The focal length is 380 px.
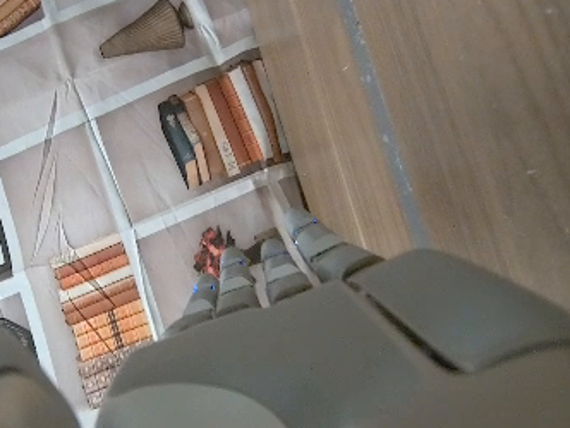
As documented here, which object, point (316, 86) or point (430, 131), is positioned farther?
point (316, 86)

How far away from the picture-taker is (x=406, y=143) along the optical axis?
10.06 inches

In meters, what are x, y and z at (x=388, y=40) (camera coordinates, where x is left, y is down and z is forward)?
(-0.054, -0.090, 0.240)

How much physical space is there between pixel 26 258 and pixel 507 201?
507 millimetres

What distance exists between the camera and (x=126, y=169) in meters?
0.48

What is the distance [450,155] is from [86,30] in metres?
0.51

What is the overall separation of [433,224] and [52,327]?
1.462ft

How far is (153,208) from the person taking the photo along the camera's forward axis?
47.8 cm

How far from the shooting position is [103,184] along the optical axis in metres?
0.47

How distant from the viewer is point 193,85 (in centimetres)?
51.1

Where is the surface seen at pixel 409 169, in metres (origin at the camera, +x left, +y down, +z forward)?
(-0.070, -0.025, 0.261)

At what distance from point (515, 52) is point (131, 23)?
19.64 inches

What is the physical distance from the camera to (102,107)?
0.49 m

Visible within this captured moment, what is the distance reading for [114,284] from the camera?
18.04 inches

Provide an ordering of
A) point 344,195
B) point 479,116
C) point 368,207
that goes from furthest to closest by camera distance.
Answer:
point 344,195, point 368,207, point 479,116

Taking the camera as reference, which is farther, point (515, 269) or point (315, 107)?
point (315, 107)

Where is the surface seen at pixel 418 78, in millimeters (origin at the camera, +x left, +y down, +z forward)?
(-64, -65, 225)

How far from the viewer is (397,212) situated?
0.29 m

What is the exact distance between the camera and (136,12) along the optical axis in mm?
517

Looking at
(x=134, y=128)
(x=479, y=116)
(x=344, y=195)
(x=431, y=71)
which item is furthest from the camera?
(x=134, y=128)

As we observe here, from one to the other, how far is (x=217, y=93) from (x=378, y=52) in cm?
30.0

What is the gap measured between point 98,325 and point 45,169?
0.700ft

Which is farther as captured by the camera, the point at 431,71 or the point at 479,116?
the point at 431,71
